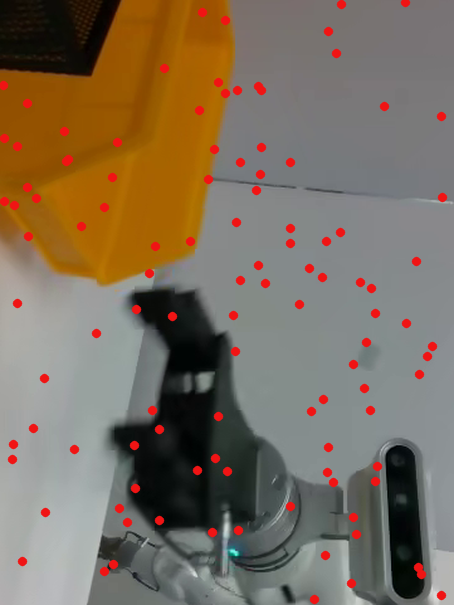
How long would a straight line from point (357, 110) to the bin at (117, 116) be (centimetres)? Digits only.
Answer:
38.2
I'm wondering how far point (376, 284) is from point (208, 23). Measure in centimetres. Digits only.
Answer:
42.1
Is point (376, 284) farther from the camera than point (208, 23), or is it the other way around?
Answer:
point (376, 284)
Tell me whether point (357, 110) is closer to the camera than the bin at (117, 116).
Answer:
No.
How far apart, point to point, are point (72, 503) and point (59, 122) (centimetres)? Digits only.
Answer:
41.1
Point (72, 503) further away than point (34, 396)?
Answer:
Yes.
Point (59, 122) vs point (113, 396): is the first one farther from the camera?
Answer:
No.
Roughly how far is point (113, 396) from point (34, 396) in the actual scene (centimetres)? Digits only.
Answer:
20.7
